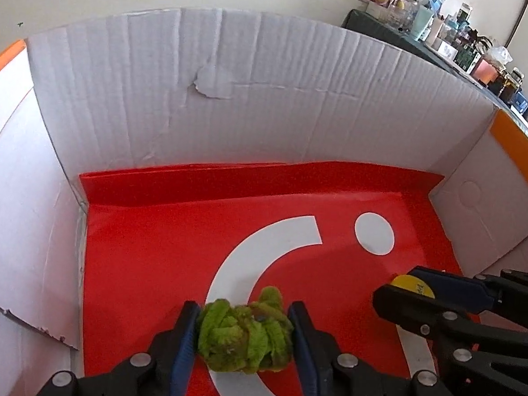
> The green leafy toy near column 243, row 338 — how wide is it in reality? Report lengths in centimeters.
3.6 centimeters
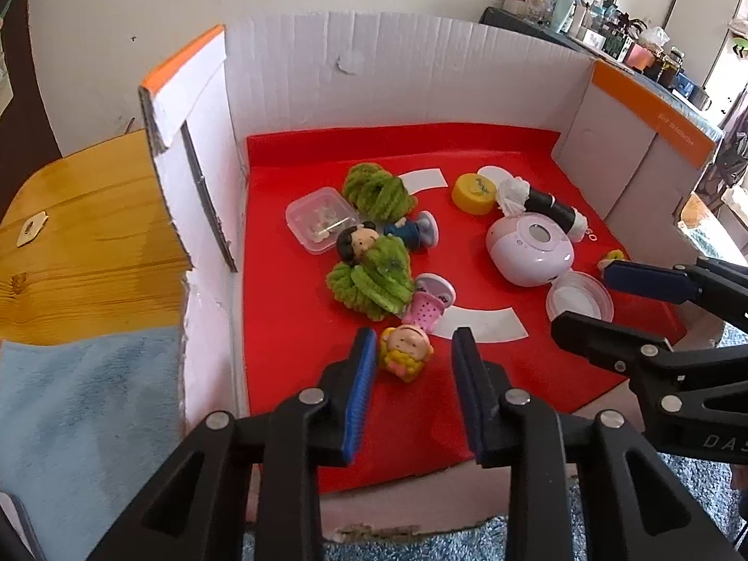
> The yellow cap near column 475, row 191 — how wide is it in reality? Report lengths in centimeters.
2.8 centimeters
